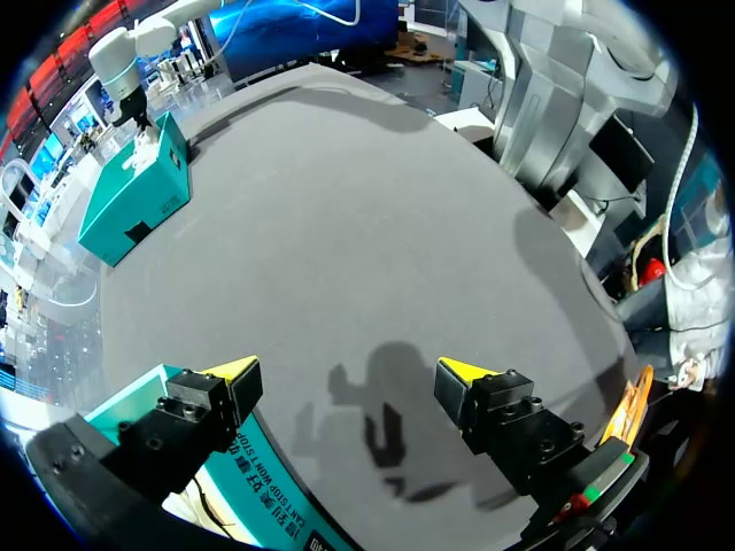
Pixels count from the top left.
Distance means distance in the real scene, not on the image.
measured distance the spot at column 288, row 260 to the spot at column 524, row 199 ... 0.450 m
nearer to lens (the spot at column 378, row 69 / the spot at column 236, row 234) ... the spot at column 236, row 234
the spot at column 288, row 260 distance from lens ... 0.355 m
the spot at column 524, row 199-the spot at column 258, row 331 closer to camera ... the spot at column 258, row 331
